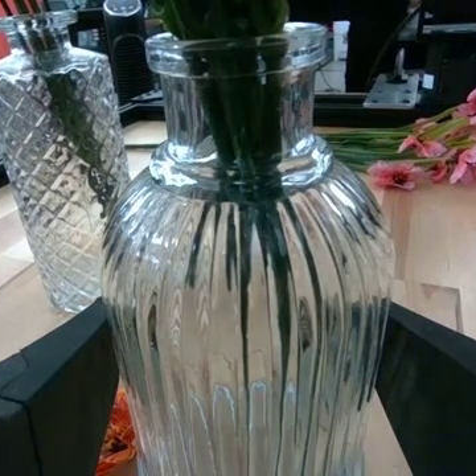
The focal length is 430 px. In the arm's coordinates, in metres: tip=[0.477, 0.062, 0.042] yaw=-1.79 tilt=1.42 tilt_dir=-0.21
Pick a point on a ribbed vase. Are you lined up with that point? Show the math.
Ribbed vase: pixel (250, 304)
Going straight down, the gripper lands at: (248, 467)
Error right in the image: about -0.001 m
Error up in the image: about -0.027 m (measured parallel to the ground, though from here the point appears above the landing spot)
Image right, in the arm's axes = (cos(yaw), sin(yaw)) = (cos(-1.79), sin(-1.79)) = (-0.217, -0.976)
Image up, in the arm's axes = (-sin(yaw), cos(yaw)) = (0.976, -0.217)
Move = error right * image right + error up * image up = -0.001 * (-0.217, -0.976) + (-0.027) * (0.976, -0.217) = (-0.026, 0.007) m
New position = tip + move = (0.477, 0.062) + (-0.026, 0.007) = (0.451, 0.069) m
Length of the move = sqrt((-0.026)^2 + 0.007^2) = 0.027 m
Lined up (within 0.02 m)? 0.027 >= 0.02, so no
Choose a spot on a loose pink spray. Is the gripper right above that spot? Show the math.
Loose pink spray: pixel (454, 139)
Going straight down, the gripper lands at: (248, 467)
Error right in the image: about 0.173 m
Error up in the image: about 0.230 m
Image right, in the arm's axes = (cos(yaw), sin(yaw)) = (cos(-1.79), sin(-1.79)) = (-0.217, -0.976)
Image up, in the arm's axes = (-sin(yaw), cos(yaw)) = (0.976, -0.217)
Move = error right * image right + error up * image up = 0.173 * (-0.217, -0.976) + 0.230 * (0.976, -0.217) = (0.187, -0.219) m
New position = tip + move = (0.477, 0.062) + (0.187, -0.219) = (0.664, -0.157) m
Length of the move = sqrt(0.187^2 + (-0.219)^2) = 0.288 m
Lined up (within 0.02 m)? 0.288 >= 0.02, so no
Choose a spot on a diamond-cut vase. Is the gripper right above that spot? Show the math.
Diamond-cut vase: pixel (50, 158)
Going straight down, the gripper lands at: (248, 467)
Error right in the image: about -0.075 m
Error up in the image: about 0.088 m
Image right, in the arm's axes = (cos(yaw), sin(yaw)) = (cos(-1.79), sin(-1.79)) = (-0.217, -0.976)
Image up, in the arm's axes = (-sin(yaw), cos(yaw)) = (0.976, -0.217)
Move = error right * image right + error up * image up = -0.075 * (-0.217, -0.976) + 0.088 * (0.976, -0.217) = (0.102, 0.054) m
New position = tip + move = (0.477, 0.062) + (0.102, 0.054) = (0.579, 0.116) m
Length of the move = sqrt(0.102^2 + 0.054^2) = 0.115 m
Lined up (within 0.02 m)? 0.115 >= 0.02, so no
